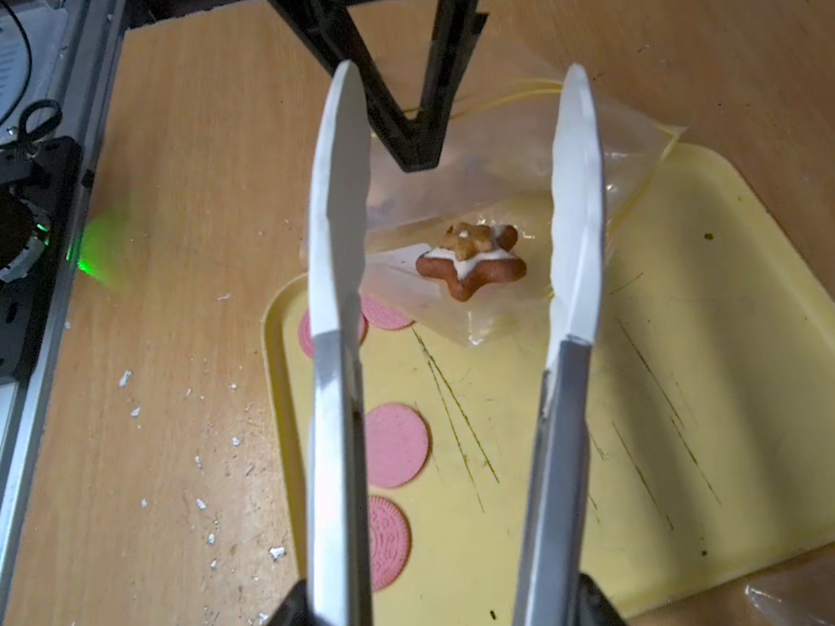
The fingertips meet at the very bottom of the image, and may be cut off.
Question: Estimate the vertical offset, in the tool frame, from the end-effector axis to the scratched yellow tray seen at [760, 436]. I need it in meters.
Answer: down 0.068

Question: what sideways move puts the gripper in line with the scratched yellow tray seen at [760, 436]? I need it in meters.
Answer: right 0.165

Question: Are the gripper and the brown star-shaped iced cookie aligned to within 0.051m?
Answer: Yes.

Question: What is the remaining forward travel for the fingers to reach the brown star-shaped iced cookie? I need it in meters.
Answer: 0.199

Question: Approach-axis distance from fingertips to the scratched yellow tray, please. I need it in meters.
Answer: 0.134

